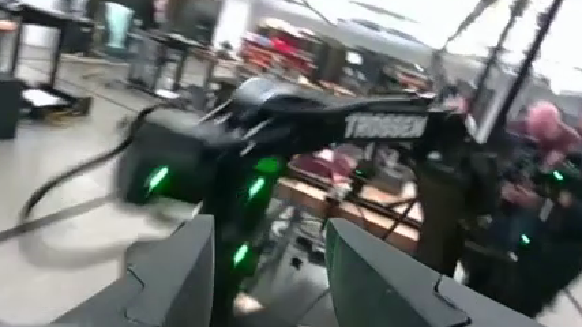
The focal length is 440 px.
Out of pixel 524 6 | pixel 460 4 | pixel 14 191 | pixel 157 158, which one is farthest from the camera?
pixel 460 4

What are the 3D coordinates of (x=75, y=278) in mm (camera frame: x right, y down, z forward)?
(-1070, 574, 2080)

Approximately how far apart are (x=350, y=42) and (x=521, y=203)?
359.5cm

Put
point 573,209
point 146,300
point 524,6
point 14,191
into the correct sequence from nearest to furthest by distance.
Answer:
point 146,300 → point 573,209 → point 524,6 → point 14,191

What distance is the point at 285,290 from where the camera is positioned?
98.61 inches

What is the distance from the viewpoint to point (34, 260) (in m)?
2.075

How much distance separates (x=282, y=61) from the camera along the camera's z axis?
5.148 metres

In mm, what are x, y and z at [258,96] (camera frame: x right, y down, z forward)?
(-28, -57, 371)

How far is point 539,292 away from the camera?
1.836 meters

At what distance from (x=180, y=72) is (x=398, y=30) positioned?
2.635 metres

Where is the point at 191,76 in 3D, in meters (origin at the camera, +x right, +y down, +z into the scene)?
(-1.273, -1.102, 5.515)

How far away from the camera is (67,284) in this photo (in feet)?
6.600

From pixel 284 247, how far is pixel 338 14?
3.192m

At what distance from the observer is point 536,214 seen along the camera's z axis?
1.765 m

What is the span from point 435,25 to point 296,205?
3.806m

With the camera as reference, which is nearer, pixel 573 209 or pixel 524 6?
pixel 573 209

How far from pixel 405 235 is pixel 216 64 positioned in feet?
13.932

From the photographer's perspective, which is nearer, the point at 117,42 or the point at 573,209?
the point at 573,209

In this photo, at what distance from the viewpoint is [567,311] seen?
3.970 metres

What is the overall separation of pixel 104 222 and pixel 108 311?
2.909m

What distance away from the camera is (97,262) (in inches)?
89.70

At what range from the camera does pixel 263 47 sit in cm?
516.0

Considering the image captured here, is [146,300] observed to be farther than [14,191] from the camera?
No
